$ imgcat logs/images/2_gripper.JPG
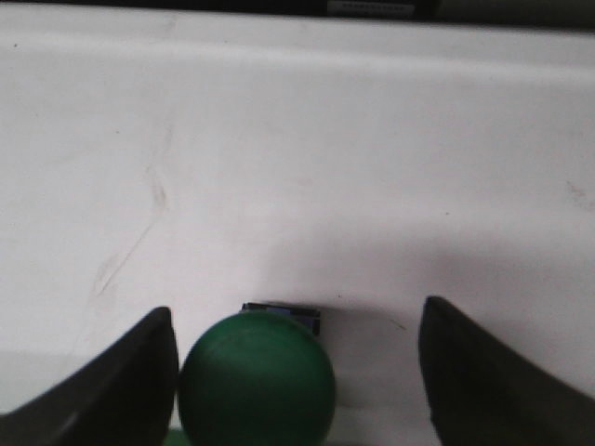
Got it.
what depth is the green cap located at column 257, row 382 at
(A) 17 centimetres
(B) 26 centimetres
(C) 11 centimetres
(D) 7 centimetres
(C) 11 centimetres
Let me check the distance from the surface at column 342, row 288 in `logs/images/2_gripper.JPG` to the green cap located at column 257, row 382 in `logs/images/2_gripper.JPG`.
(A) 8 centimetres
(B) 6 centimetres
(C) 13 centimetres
(A) 8 centimetres
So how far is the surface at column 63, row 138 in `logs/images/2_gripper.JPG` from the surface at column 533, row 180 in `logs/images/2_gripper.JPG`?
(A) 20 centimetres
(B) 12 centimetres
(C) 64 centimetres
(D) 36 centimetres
(A) 20 centimetres
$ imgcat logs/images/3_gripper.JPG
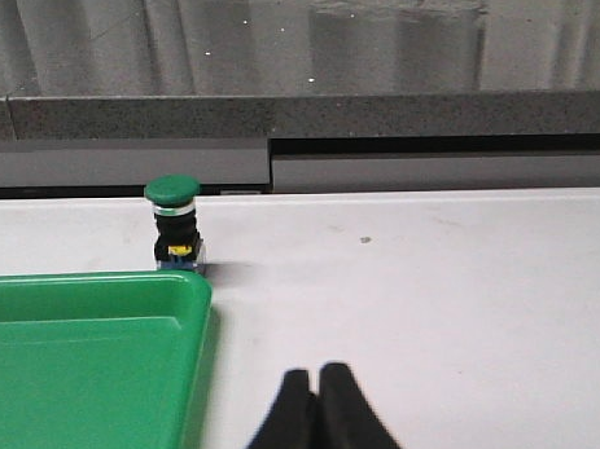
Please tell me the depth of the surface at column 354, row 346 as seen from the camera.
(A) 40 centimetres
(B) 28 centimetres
(A) 40 centimetres
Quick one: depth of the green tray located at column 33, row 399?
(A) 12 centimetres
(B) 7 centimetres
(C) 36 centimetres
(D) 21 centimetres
(C) 36 centimetres
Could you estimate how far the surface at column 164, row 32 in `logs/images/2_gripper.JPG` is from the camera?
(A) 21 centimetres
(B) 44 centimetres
(A) 21 centimetres
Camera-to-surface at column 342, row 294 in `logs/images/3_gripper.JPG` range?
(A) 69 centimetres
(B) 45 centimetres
(B) 45 centimetres
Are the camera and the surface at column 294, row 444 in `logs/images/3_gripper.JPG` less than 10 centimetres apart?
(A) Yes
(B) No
(A) Yes
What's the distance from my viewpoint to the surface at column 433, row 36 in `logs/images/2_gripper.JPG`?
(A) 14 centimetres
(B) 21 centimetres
(B) 21 centimetres
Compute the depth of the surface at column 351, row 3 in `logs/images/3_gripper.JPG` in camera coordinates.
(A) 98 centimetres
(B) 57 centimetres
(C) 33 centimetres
(A) 98 centimetres
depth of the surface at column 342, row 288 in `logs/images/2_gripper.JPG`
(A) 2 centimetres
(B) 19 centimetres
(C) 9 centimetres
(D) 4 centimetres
(B) 19 centimetres
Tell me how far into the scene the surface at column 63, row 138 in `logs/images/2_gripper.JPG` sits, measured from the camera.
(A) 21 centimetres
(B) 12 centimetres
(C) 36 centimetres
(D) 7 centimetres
(A) 21 centimetres
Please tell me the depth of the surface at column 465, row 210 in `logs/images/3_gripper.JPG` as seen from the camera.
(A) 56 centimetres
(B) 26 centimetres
(A) 56 centimetres
